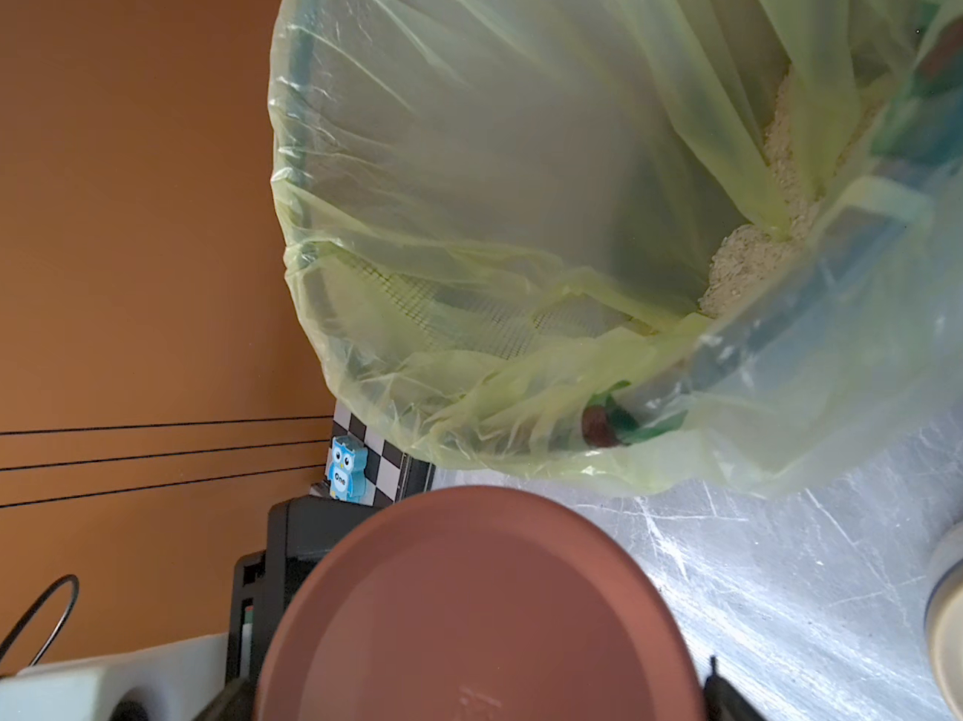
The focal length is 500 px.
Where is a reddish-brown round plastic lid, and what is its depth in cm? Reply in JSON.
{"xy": [480, 711], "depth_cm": 8.2}
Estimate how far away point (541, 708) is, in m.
0.081
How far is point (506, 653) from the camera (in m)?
0.083
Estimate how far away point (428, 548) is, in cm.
8.8
